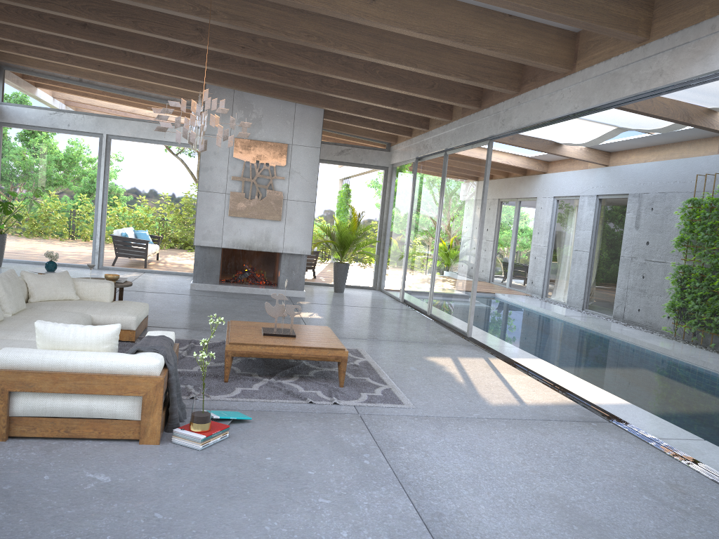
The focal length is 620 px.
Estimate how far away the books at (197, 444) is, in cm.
391.6
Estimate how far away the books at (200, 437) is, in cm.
393.0
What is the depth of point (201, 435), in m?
3.917
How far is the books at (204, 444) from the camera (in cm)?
391.2
